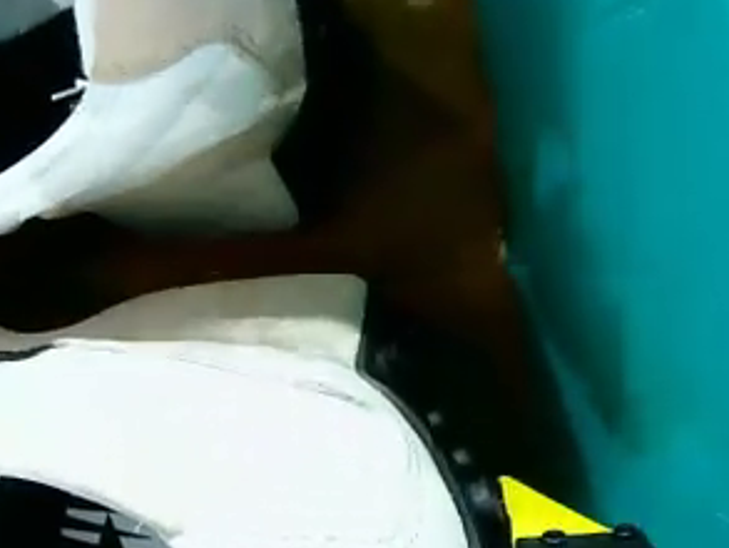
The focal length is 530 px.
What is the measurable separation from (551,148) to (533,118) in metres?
0.015

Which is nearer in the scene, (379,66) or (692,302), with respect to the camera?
(692,302)

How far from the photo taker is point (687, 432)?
7.0 cm

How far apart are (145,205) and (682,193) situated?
0.138 metres

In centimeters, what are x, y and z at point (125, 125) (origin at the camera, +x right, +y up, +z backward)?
(-4.7, 2.8, -9.1)

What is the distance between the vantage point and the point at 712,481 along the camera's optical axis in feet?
0.203

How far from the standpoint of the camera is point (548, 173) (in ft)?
0.416

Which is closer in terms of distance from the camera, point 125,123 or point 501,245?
point 125,123

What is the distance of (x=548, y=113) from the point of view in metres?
0.120

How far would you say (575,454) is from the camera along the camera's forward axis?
0.422 feet

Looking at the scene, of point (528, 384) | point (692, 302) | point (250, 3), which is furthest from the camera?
point (528, 384)

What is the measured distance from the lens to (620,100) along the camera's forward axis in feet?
0.263

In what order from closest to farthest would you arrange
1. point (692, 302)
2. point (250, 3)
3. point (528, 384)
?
point (692, 302), point (250, 3), point (528, 384)

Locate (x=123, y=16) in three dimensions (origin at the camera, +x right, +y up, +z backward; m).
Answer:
(-0.042, 0.042, -0.073)

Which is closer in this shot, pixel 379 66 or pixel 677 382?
pixel 677 382

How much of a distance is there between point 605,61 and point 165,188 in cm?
11.1

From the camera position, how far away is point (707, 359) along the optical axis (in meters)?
0.063

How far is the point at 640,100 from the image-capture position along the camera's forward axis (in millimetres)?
74

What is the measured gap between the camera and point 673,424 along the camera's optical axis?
75 mm

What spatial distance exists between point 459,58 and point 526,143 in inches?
2.15

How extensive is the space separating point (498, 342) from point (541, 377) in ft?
0.074

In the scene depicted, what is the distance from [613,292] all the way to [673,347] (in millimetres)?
24

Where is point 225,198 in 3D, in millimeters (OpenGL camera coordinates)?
(-42, 23, -153)
